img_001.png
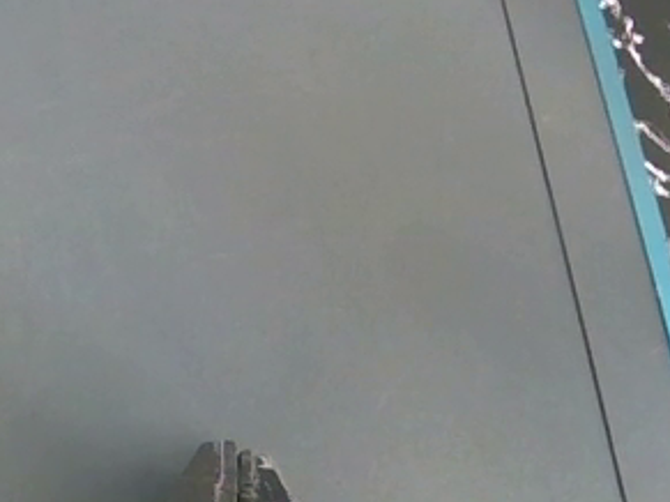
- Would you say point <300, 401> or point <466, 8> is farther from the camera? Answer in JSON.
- {"value": "point <466, 8>"}
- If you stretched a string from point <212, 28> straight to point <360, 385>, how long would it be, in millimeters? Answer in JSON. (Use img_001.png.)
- {"value_mm": 84}
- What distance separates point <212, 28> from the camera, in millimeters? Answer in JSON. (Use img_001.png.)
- {"value_mm": 196}
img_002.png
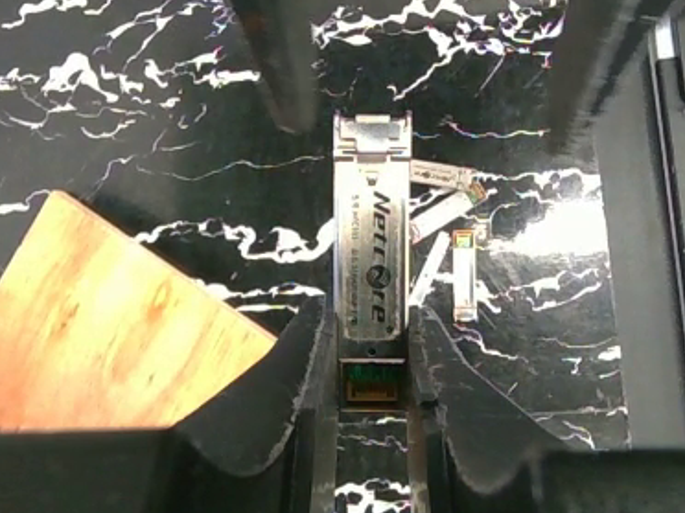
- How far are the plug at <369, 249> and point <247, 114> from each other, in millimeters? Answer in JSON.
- {"value_mm": 368}
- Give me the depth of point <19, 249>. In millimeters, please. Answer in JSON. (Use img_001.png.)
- {"value_mm": 171}
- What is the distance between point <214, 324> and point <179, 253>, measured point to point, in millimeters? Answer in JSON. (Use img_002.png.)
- {"value_mm": 57}
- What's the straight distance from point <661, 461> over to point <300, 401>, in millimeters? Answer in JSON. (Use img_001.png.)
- {"value_mm": 65}
